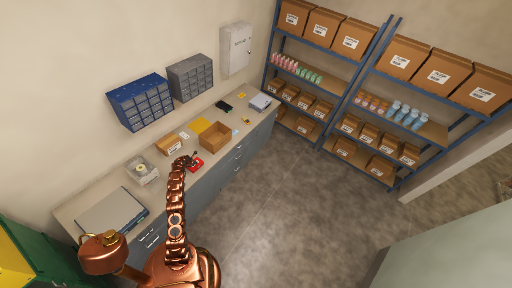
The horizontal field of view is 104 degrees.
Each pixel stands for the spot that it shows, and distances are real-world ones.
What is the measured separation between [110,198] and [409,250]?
272.3 cm

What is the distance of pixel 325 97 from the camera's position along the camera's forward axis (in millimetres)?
3293

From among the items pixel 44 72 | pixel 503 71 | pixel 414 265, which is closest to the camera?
pixel 44 72

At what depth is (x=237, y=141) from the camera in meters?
2.187

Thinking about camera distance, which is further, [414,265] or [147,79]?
[414,265]

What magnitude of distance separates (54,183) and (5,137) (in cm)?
47.5

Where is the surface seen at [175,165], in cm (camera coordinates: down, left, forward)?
(15.3, 57.3, 142.6)

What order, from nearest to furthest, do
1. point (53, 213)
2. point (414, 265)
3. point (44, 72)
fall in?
point (44, 72) → point (53, 213) → point (414, 265)

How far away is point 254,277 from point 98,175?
72.18 inches

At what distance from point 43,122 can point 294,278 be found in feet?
8.382

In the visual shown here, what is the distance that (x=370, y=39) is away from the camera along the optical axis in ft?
6.975

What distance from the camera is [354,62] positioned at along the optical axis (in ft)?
7.620

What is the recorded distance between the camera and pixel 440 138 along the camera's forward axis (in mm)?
2391

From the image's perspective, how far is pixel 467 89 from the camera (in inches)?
75.50

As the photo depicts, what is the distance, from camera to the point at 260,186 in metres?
2.885

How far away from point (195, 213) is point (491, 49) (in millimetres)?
3491

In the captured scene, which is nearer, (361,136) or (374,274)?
(374,274)

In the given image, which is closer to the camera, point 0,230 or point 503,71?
point 0,230

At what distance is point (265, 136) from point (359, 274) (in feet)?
6.808

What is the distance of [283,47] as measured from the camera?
3.188m

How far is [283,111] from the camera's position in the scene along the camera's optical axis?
3.493m

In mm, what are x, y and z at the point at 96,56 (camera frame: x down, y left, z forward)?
(-538, 981, 1232)

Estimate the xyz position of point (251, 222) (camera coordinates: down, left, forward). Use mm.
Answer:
(997, 57, 2544)
